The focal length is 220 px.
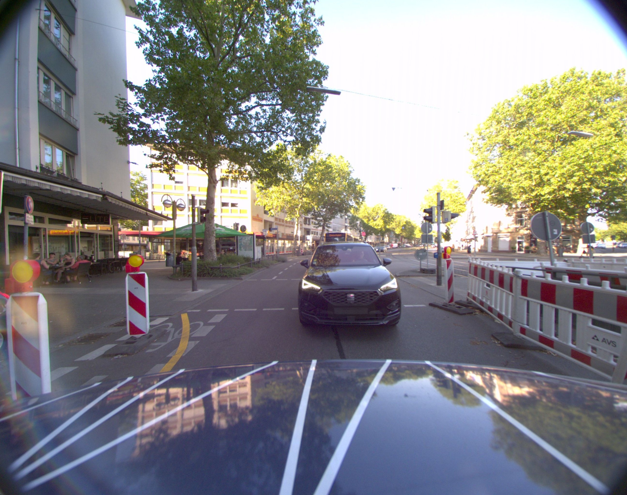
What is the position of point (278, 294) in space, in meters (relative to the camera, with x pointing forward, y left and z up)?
(7.65, 1.25, -1.54)

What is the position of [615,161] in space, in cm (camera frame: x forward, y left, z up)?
(2078, -2844, 837)

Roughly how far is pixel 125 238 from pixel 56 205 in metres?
17.4

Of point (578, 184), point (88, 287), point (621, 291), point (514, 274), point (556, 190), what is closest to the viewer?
point (621, 291)

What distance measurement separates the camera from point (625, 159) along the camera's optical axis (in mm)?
24274

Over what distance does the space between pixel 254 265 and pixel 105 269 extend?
26.4 ft

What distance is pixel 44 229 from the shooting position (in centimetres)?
973

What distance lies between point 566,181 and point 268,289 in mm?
32073

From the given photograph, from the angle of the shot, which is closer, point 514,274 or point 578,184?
point 514,274

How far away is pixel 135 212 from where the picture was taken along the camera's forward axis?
37.3 ft

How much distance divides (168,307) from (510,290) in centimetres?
786

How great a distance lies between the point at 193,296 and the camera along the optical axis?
7.42 m

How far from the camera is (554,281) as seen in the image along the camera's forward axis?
3786 mm

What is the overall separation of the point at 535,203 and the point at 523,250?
13869mm

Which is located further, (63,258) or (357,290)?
(63,258)

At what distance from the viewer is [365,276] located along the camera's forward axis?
4.31 m

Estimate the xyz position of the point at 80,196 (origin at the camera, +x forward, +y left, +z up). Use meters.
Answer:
(7.78, 8.29, 1.90)

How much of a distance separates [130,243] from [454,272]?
73.0 m

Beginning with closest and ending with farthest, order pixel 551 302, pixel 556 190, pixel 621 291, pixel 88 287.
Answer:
1. pixel 551 302
2. pixel 621 291
3. pixel 88 287
4. pixel 556 190

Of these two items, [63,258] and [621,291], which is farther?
[63,258]

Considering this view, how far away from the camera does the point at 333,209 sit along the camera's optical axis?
43.9m

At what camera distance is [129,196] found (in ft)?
51.9

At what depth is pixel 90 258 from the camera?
14528mm
